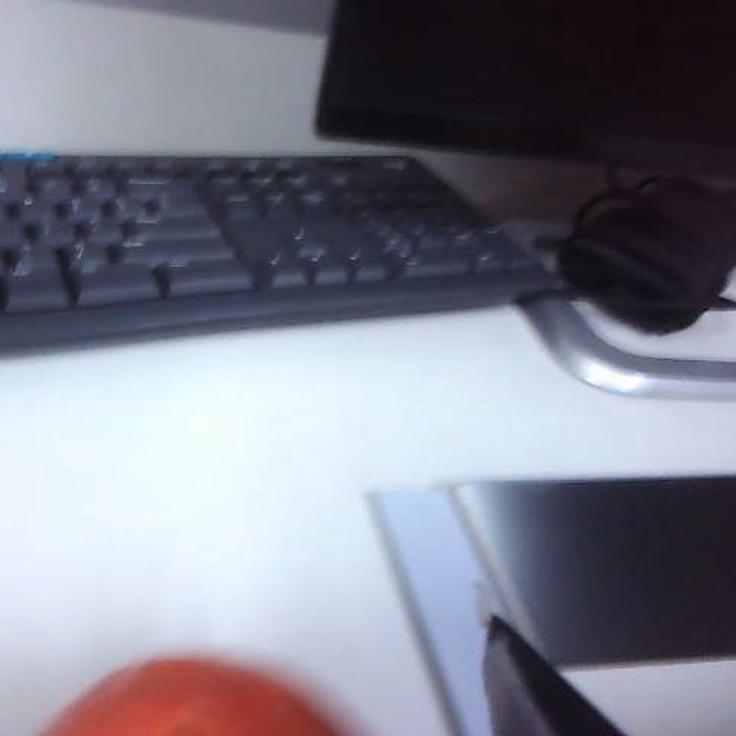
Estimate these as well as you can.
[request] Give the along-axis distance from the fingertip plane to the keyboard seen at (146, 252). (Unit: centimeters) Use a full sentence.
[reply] Looking down the gripper's axis, the fingertips are behind the keyboard seen at (146, 252) by 20.9 cm.
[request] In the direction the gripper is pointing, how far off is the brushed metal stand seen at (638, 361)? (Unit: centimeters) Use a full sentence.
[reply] The forward offset of the brushed metal stand seen at (638, 361) from the gripper's fingertips along the gripper's axis is 21.7 cm.
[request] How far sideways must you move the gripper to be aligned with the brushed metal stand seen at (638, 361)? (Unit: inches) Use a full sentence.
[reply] The lateral offset of the brushed metal stand seen at (638, 361) from the gripper fingertips is 6.7 in to the right.
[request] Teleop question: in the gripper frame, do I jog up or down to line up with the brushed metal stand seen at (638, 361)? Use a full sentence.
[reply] In the gripper's frame, the vertical direction toward the brushed metal stand seen at (638, 361) is down.
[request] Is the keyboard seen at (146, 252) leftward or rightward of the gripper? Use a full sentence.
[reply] To reach the keyboard seen at (146, 252), the hand has to go left.
